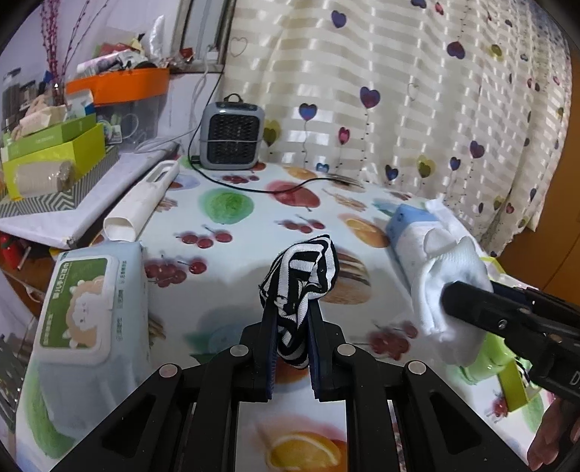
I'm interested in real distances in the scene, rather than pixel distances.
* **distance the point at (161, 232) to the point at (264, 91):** 434 millimetres
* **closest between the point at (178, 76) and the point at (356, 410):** The point at (356, 410)
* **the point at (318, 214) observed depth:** 367 millimetres
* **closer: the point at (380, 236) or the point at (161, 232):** The point at (161, 232)
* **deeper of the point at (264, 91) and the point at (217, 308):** The point at (264, 91)
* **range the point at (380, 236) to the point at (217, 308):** 271 millimetres
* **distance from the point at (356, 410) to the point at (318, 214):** 330 millimetres
